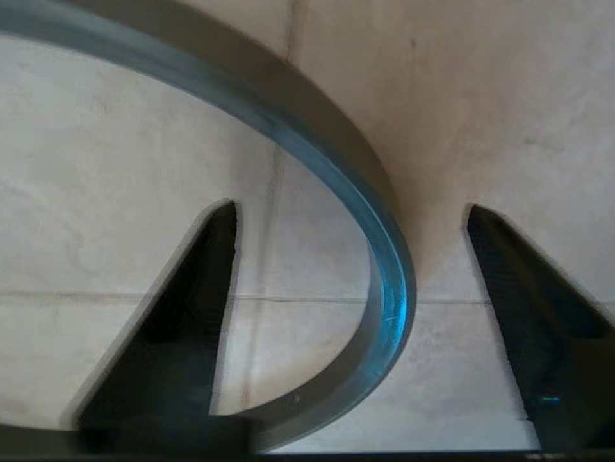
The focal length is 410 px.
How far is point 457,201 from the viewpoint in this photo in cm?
15.1

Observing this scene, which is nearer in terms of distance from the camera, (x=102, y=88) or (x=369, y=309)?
(x=102, y=88)

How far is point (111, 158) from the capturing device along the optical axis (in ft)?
0.400

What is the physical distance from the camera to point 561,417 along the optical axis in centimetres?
6.9

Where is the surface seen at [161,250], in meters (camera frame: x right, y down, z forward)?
(-0.052, 0.007, 0.149)

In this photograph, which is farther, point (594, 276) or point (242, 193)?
point (594, 276)

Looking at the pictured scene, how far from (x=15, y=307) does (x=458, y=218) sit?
6.81 inches

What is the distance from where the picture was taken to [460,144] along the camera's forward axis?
0.439 ft

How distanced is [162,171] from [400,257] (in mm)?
78

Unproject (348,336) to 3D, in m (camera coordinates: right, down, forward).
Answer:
(0.019, 0.050, 0.192)

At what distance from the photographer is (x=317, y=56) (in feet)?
0.357

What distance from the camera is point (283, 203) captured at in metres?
0.142

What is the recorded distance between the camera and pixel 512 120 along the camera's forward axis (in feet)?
0.427

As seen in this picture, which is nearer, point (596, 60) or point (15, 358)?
point (596, 60)

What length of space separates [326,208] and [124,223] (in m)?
0.068

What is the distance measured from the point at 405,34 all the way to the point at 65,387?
0.210 meters

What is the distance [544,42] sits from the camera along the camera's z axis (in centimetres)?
11.3

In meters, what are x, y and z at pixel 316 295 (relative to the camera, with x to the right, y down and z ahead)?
(0.004, 0.028, 0.178)

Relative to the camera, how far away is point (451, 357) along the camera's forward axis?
229 mm

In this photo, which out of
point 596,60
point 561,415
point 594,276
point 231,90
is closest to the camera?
point 561,415

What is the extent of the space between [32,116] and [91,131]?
0.047 ft

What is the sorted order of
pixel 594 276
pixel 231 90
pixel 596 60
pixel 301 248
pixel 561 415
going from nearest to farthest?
1. pixel 561 415
2. pixel 231 90
3. pixel 596 60
4. pixel 301 248
5. pixel 594 276

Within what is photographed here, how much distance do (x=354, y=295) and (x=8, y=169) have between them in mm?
131
